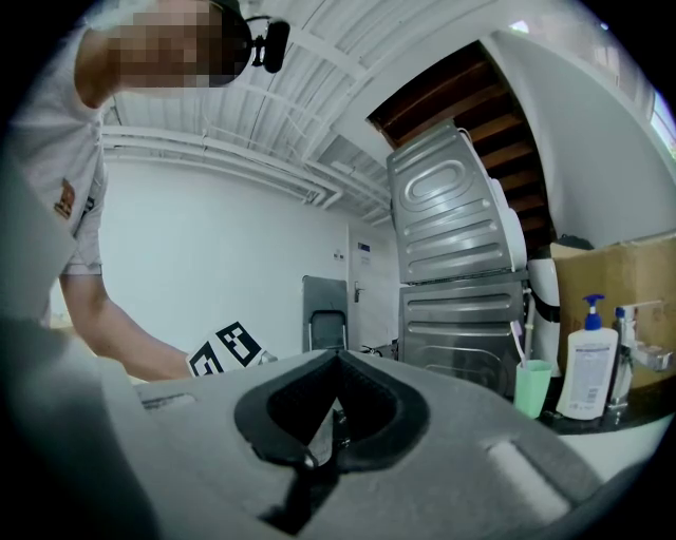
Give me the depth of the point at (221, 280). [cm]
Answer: 145.3 centimeters.
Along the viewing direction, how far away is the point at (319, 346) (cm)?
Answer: Somewhere near 174.9 centimeters.
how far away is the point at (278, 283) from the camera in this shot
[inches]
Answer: I'd say 71.7 inches.
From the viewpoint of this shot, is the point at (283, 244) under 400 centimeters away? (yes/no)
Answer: Yes.
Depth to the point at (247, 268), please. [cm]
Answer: The point at (247, 268) sits about 163.9 centimeters away.
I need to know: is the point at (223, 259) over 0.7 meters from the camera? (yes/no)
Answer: Yes.
